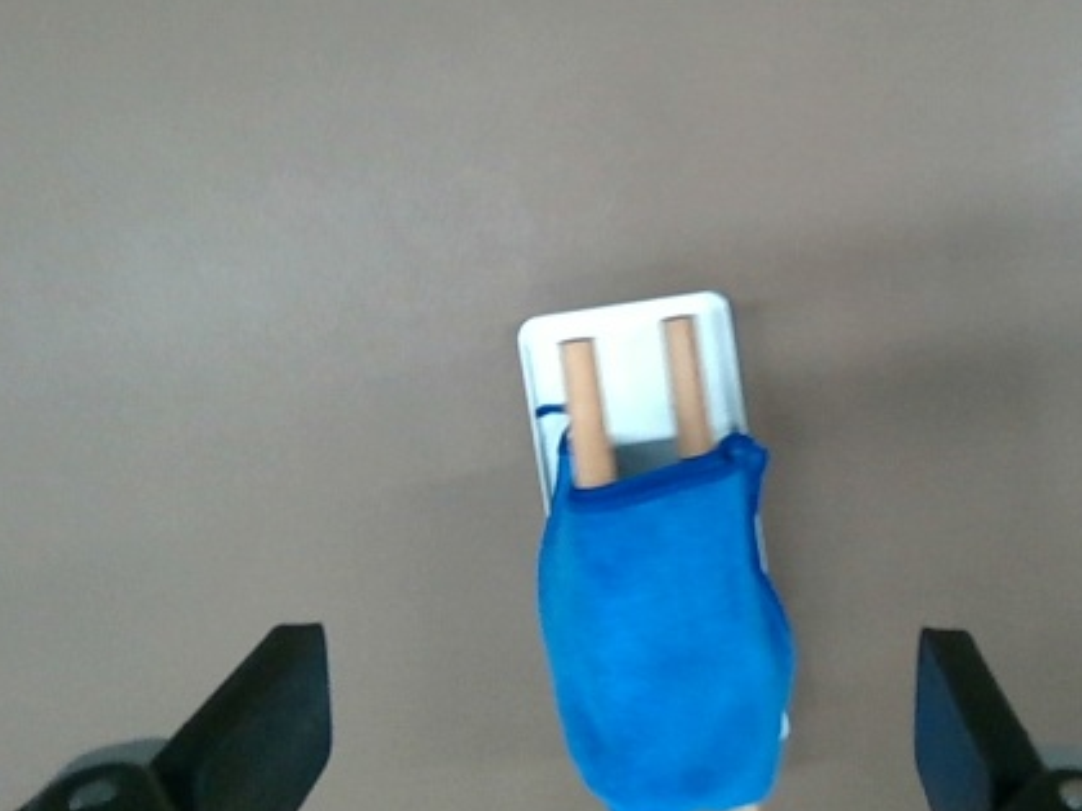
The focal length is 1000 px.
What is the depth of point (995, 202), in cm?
52.1
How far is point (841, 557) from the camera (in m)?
0.527
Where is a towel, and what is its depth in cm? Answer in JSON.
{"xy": [663, 621], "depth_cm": 39.4}
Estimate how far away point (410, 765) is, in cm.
52.1
